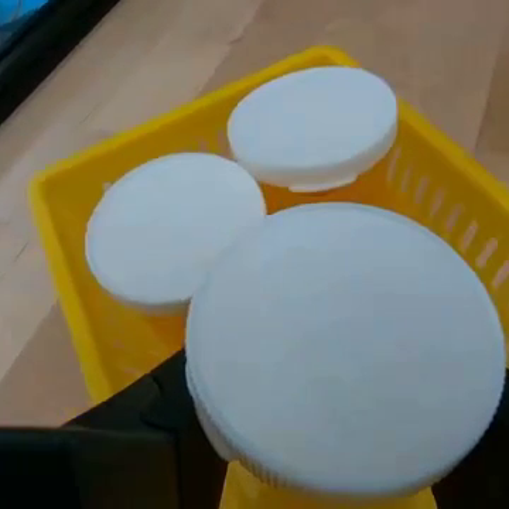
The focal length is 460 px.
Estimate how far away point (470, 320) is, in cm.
6.8
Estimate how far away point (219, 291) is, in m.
0.071
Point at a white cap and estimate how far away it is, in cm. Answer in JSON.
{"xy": [347, 351], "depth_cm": 6.5}
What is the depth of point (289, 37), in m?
0.263
